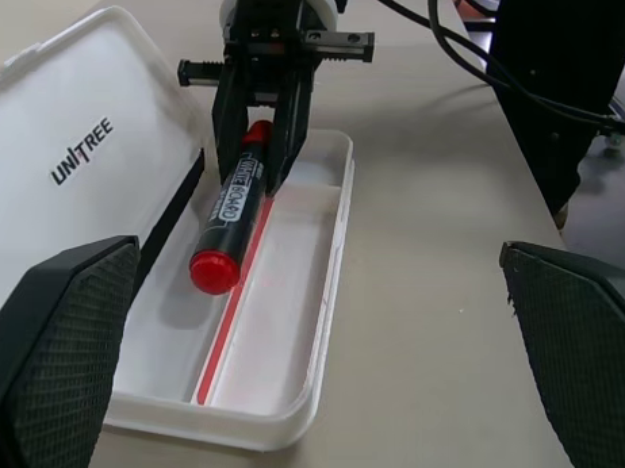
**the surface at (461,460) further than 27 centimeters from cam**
Nope.

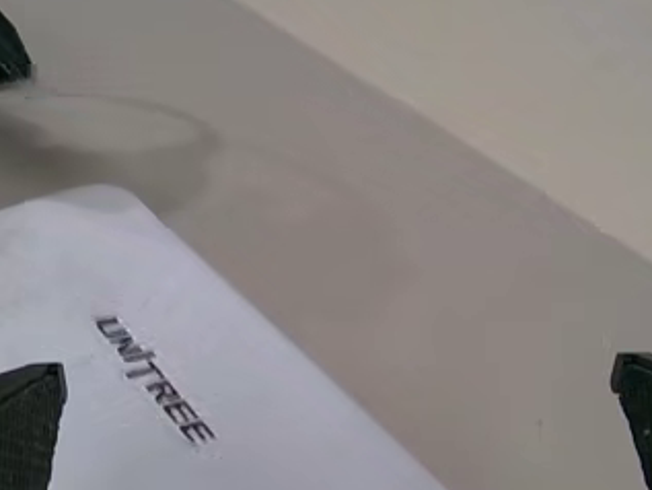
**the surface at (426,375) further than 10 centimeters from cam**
Yep.

